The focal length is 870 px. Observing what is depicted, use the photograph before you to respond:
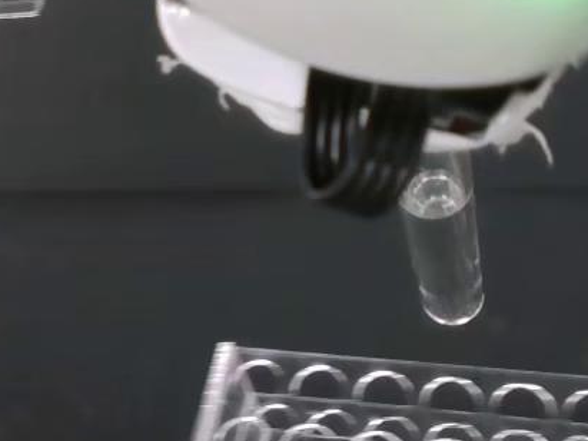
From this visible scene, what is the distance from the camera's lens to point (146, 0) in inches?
24.57

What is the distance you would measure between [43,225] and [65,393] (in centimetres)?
11.6

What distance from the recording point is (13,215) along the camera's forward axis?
1.649 feet

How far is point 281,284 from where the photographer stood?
439 millimetres

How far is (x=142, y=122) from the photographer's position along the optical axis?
1.767ft

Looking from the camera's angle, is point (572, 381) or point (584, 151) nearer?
point (572, 381)

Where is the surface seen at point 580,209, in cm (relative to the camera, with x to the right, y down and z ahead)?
(14.1, -0.5, 44.0)

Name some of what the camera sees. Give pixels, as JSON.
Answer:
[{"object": "test tube", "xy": [442, 249]}]

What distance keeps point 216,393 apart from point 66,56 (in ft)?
1.150

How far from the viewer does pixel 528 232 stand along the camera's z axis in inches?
17.15

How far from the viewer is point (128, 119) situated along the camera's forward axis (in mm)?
542

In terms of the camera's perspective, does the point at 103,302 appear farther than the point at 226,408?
Yes

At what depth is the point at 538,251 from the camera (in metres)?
0.427

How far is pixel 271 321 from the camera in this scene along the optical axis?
0.425 metres

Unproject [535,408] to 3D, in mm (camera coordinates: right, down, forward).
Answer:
(102, 80, 370)

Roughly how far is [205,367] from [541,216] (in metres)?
0.182

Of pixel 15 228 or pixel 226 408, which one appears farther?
pixel 15 228

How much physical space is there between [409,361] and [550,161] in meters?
0.141
